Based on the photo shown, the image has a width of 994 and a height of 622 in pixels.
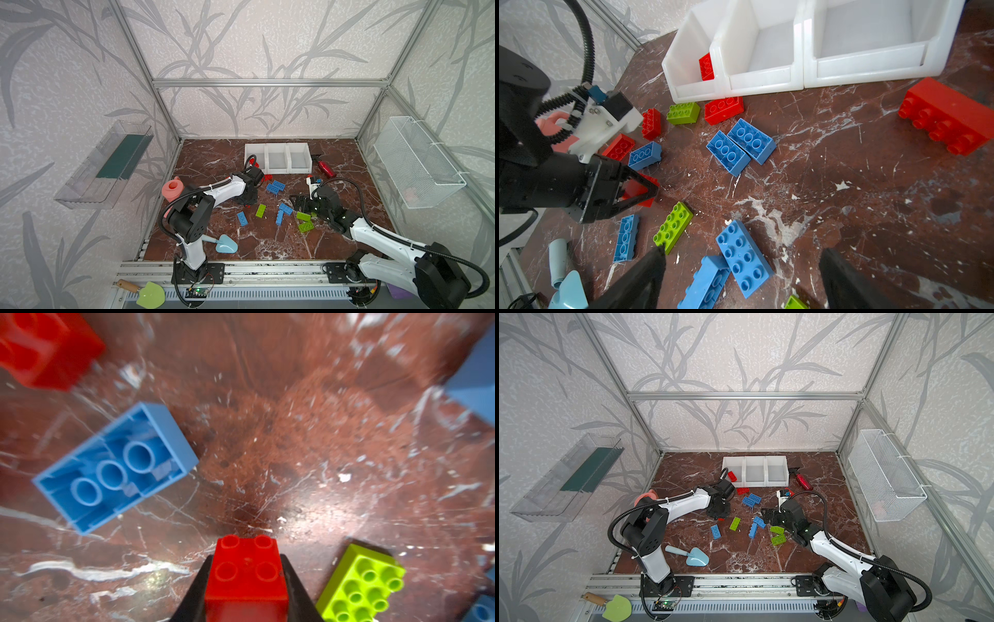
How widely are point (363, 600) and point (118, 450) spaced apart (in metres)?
0.161

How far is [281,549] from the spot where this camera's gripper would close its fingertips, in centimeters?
3.0

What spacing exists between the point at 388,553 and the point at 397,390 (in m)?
0.093

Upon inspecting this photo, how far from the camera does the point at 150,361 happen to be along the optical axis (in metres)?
0.085

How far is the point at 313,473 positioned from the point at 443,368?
0.075m

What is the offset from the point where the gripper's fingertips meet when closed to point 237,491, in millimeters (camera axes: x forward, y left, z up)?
(9, 5, 37)

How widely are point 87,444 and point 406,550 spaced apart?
182 mm

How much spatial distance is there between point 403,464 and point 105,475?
152 millimetres

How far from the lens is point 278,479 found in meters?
0.100

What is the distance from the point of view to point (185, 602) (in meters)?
0.063

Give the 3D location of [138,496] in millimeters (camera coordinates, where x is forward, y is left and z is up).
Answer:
(81, 50, -13)

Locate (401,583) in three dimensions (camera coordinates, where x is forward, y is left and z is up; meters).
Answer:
(0.100, -0.089, -0.063)

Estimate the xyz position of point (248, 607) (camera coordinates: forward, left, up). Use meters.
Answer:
(0.066, -0.001, -0.050)

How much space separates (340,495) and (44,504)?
182 millimetres

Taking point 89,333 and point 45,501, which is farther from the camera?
point 45,501

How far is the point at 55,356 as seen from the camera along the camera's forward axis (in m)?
0.072

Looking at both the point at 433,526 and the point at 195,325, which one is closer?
the point at 195,325

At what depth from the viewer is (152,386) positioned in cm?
8.8

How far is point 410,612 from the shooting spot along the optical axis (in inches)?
4.87

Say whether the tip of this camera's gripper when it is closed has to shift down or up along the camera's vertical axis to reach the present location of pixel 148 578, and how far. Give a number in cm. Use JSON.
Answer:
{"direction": "down", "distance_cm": 2.2}

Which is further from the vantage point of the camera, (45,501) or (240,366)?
(45,501)

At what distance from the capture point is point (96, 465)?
3.44 inches

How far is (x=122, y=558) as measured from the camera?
118 millimetres

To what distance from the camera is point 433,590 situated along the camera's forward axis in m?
0.118

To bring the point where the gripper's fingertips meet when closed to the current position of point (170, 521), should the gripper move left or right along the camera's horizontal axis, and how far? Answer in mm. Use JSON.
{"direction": "left", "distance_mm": 47}
